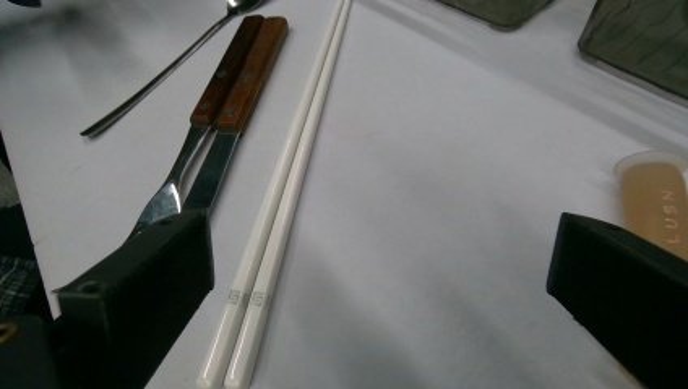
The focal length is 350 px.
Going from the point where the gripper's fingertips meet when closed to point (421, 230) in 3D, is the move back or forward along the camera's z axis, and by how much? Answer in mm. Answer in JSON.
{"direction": "forward", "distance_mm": 30}

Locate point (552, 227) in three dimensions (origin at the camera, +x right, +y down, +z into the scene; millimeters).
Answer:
(80, 13, 134)

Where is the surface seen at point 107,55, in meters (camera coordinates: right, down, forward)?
(-0.178, -0.105, 0.264)

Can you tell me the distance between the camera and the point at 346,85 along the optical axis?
198 mm

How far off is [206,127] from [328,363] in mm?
136

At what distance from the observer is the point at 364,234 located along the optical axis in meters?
0.146

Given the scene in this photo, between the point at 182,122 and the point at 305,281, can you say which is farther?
the point at 182,122

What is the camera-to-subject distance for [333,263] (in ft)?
0.464

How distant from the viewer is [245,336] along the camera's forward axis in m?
0.129

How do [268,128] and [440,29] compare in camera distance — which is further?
[440,29]

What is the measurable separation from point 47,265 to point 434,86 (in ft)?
0.684

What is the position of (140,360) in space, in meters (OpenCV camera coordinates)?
(-0.036, 0.029, 0.062)

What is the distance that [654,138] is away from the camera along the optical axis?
0.482ft

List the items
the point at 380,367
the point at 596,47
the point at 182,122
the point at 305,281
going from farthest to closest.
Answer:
the point at 182,122 > the point at 596,47 > the point at 305,281 > the point at 380,367

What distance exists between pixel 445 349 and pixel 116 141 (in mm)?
208

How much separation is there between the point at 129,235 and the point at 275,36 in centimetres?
14.3

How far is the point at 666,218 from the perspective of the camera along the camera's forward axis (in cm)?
11.4

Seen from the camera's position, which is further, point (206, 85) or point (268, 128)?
point (206, 85)

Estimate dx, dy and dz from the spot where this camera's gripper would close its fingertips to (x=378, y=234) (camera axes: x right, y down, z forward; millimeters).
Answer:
(6, 10, 32)

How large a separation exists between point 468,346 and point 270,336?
0.070 metres

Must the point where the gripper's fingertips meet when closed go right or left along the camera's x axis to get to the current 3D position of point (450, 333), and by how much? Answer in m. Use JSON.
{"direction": "right", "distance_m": 0.028}

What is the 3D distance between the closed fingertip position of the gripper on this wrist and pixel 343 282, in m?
0.038

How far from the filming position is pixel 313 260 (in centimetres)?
14.3

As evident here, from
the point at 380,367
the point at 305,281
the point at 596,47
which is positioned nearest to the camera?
the point at 380,367

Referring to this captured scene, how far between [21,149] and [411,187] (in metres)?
0.240

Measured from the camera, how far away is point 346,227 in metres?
0.149

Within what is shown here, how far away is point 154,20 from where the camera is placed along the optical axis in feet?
0.926
